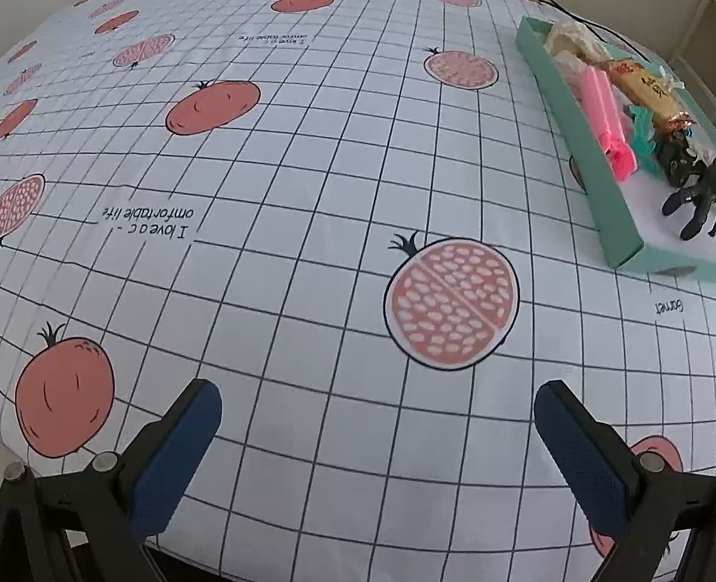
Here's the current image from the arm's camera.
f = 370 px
**Report the depth value at pixel [158, 179]. Tell me briefly.**
Roughly 19.6 centimetres from the viewpoint.

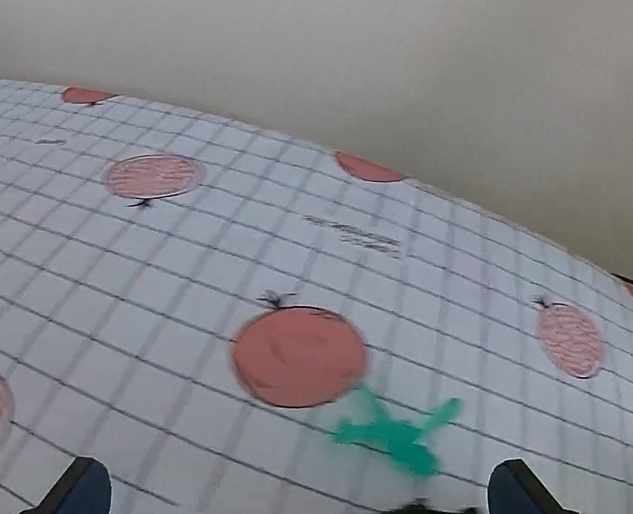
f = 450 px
**Report the depth value at pixel [458, 222]. Tell me briefly.**
Roughly 34.2 centimetres from the viewpoint.

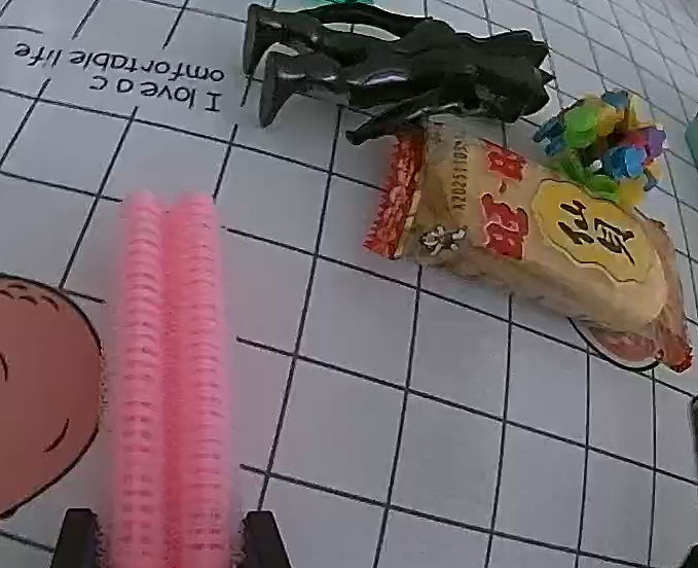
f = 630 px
**Report the depth value at pixel [431, 366]. Tell me briefly.**
Roughly 15.9 centimetres from the viewpoint.

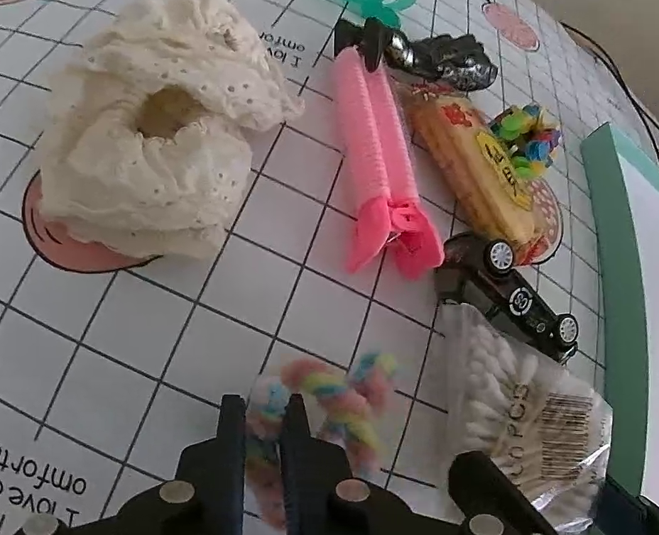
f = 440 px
**Report the depth value at pixel [555, 74]. Tell me briefly.**
Roughly 31.5 centimetres from the viewpoint.

